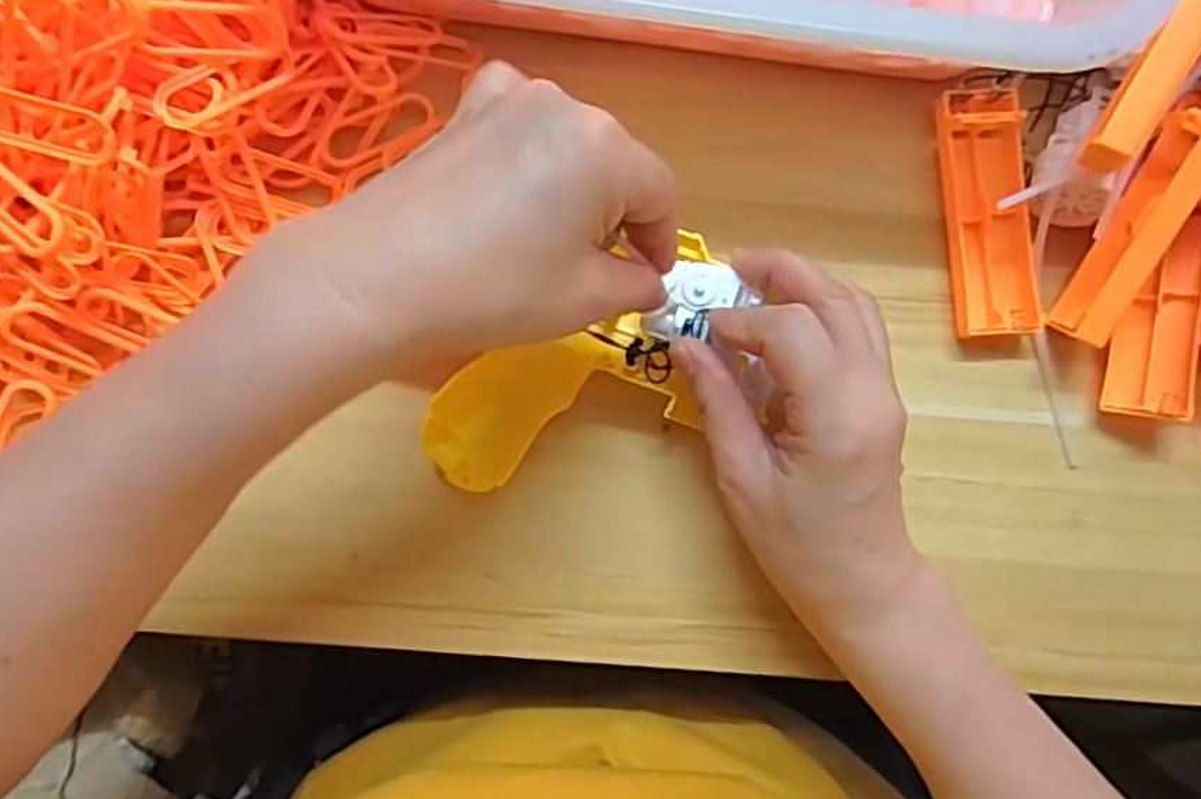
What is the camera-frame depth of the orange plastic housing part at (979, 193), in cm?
36.3
